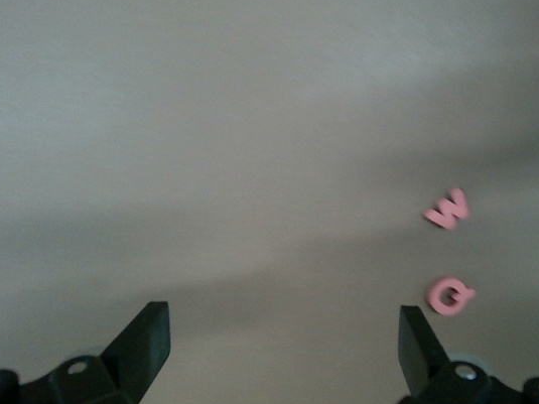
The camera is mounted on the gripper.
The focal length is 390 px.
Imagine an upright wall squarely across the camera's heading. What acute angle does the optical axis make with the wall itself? 11 deg.
